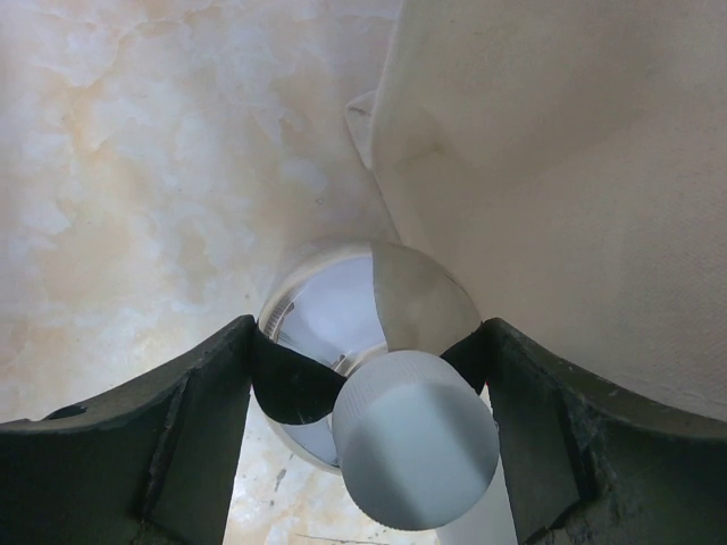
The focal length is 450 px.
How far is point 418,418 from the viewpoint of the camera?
0.084 metres

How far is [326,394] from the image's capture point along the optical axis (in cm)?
11.7

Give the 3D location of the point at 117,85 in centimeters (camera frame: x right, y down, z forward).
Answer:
(-12.3, -9.2, 21.4)

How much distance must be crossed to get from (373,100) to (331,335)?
0.157 metres

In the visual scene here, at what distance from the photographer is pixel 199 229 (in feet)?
0.748

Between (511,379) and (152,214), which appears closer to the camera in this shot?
(511,379)

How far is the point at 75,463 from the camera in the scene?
0.057m

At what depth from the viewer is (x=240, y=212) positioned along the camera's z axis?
0.755ft

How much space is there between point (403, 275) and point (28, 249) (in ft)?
0.660

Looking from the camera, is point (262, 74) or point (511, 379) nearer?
point (511, 379)

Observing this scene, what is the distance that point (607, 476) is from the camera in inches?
2.71

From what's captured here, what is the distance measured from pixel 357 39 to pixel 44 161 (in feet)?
0.546

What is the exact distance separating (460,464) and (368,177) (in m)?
0.178

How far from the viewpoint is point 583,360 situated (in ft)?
0.407

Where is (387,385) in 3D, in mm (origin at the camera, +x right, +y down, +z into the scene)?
(4, 22, 86)

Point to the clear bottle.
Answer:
(342, 324)

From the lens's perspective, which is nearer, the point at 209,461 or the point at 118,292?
the point at 209,461

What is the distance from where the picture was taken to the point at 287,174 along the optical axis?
0.760 ft
